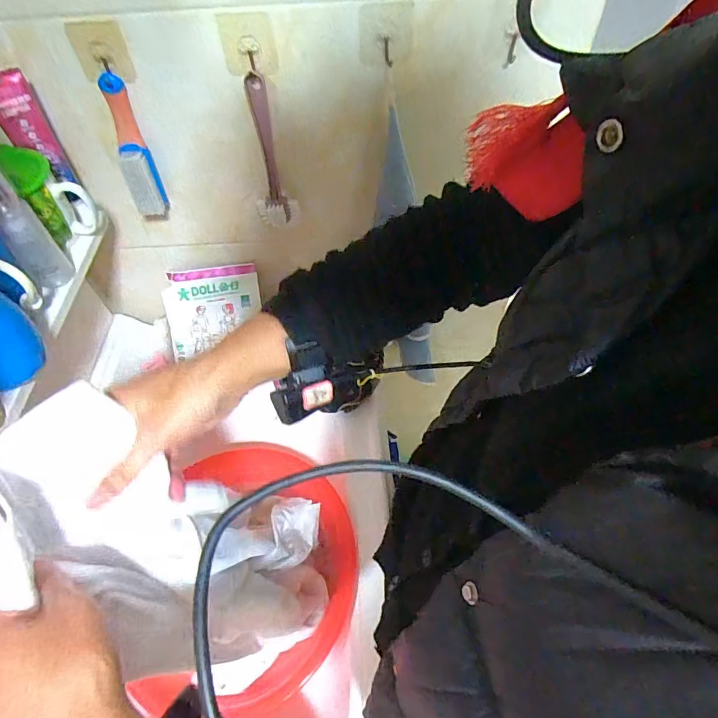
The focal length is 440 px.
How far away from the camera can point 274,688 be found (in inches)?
21.63

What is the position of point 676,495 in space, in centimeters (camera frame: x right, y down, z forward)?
(10.3, 4.4, 14.4)

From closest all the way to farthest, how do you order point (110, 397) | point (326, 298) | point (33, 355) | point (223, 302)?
point (110, 397) → point (326, 298) → point (33, 355) → point (223, 302)

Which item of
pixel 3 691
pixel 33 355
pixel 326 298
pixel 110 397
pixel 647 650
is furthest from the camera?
pixel 33 355

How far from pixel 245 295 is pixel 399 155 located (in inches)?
12.89

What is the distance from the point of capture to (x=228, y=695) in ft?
1.814

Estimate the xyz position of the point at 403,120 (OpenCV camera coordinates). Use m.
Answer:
(0.059, -0.314, 0.584)

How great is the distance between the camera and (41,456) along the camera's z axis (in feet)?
0.957

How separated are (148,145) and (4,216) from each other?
0.205m

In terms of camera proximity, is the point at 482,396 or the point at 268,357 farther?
the point at 268,357

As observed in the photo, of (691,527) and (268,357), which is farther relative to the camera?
(268,357)

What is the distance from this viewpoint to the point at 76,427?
29.3 centimetres

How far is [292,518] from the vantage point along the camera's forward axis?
62.0 cm

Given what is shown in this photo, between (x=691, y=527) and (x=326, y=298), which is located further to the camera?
(x=326, y=298)

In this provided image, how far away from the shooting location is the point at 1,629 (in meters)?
0.225

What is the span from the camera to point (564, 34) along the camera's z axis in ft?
1.704

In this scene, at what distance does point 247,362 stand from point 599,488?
23.8 centimetres

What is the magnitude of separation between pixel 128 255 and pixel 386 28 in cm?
51.5

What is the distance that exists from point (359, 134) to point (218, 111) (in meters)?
0.180

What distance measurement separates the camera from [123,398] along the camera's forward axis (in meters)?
0.298

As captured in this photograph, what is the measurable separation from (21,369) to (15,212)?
159 millimetres

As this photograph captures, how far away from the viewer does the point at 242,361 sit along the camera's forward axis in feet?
1.052

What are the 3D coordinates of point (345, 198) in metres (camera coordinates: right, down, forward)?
(-0.021, -0.251, 0.695)
